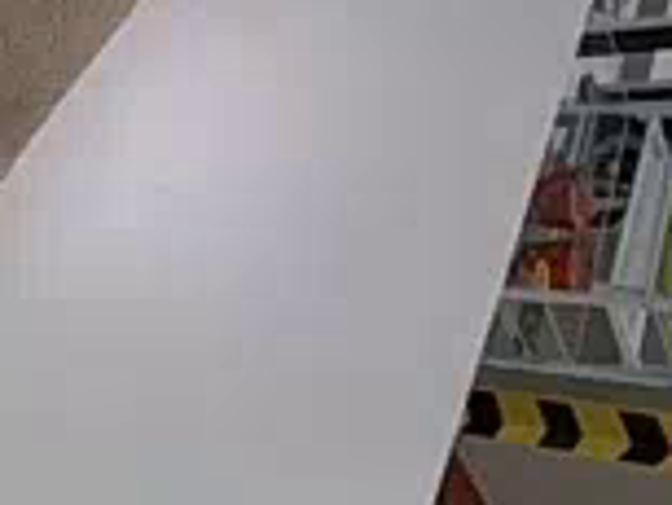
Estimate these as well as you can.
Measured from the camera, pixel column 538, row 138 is 74 cm away.
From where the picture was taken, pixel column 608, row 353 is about 226 cm away.
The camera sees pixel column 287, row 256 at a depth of 45 cm.
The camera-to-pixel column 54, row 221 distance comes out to 32 cm.
